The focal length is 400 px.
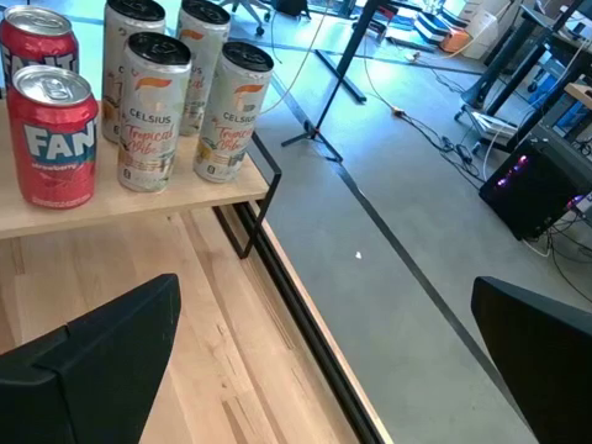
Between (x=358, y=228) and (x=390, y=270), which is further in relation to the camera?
(x=358, y=228)

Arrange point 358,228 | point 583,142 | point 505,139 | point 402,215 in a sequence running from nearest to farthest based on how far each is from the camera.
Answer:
point 358,228 → point 402,215 → point 583,142 → point 505,139

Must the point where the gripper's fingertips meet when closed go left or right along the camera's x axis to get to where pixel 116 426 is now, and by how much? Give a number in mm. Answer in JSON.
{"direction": "left", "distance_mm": 45}

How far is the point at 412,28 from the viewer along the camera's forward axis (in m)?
5.058

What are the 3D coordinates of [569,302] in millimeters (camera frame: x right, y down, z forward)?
(1635, 483, 2359)

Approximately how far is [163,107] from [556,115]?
11.550 ft

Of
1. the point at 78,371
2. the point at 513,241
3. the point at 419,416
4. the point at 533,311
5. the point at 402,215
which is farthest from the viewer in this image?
the point at 513,241

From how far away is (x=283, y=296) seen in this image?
59.4 centimetres

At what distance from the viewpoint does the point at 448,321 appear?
1.907 metres

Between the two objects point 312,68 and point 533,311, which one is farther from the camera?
point 312,68

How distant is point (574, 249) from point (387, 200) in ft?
5.007

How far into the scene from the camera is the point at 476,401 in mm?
1652

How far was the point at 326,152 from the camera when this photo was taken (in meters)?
2.540

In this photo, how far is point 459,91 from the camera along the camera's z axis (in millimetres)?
4263

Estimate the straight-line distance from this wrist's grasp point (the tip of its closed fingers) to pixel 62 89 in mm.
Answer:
315

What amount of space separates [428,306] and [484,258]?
0.675 m

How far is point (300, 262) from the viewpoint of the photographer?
183.5 centimetres

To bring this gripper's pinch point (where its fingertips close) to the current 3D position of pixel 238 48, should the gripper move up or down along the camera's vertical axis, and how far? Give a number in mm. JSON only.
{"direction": "up", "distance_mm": 193}

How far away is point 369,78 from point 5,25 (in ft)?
11.794

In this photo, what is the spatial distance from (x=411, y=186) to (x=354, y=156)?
42.4 centimetres

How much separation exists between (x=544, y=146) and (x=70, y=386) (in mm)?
2955

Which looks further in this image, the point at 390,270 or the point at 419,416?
the point at 390,270

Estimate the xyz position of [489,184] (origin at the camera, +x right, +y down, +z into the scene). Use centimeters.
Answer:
(137.0, -26.7, 281.9)

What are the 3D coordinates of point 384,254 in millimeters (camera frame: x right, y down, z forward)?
(458, 169, 2072)

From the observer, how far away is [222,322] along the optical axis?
53.3 centimetres

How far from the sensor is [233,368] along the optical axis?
495mm

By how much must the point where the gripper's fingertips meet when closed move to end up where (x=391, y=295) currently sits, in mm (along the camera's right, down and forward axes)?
(444, 330, 1788)
